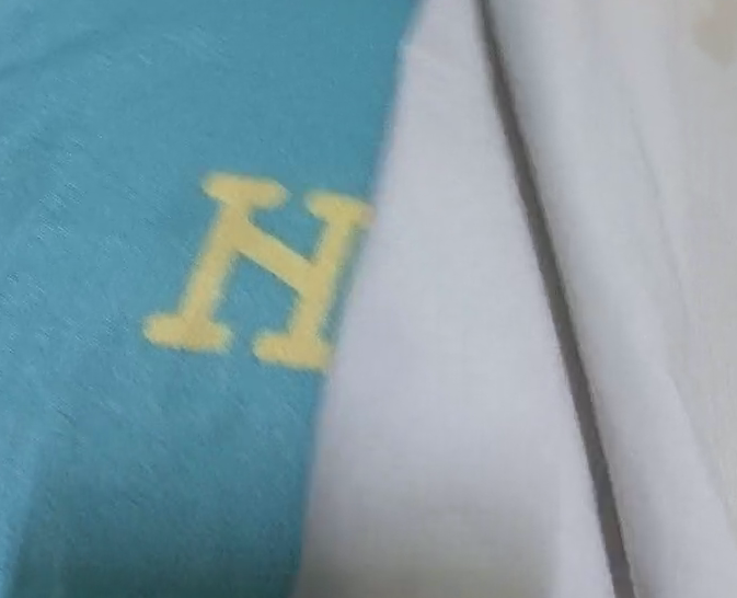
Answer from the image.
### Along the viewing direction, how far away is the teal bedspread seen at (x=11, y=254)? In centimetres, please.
17.4

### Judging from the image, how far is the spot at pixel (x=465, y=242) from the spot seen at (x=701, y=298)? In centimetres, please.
6.3

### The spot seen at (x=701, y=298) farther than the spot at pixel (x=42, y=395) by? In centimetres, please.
3.4

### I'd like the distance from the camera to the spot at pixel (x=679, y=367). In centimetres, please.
16.8

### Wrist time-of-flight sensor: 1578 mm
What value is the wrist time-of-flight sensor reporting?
The wrist time-of-flight sensor is reporting 1578 mm.

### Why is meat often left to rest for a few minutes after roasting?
Resting helps the meat keep its juices when it is sliced.

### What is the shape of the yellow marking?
Like a slanted letter with serifs

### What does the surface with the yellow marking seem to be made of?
It seems to be made of soft fabric.

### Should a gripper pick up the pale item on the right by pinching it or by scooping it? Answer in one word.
Pinching

